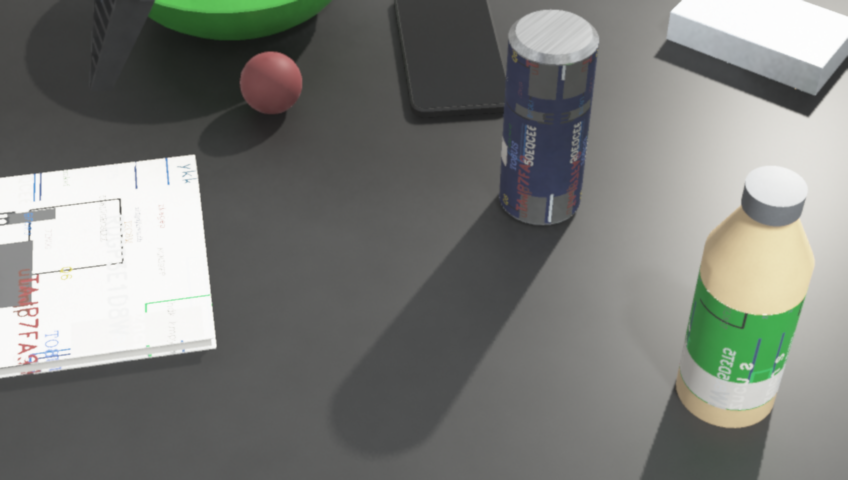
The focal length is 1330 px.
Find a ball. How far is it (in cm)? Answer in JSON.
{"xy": [271, 83], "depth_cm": 90.1}
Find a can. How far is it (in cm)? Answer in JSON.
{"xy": [547, 115], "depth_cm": 78.4}
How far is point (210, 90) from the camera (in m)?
0.951
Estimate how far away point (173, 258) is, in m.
0.814
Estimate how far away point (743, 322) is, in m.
0.676
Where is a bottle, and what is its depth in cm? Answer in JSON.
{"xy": [747, 303], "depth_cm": 66.7}
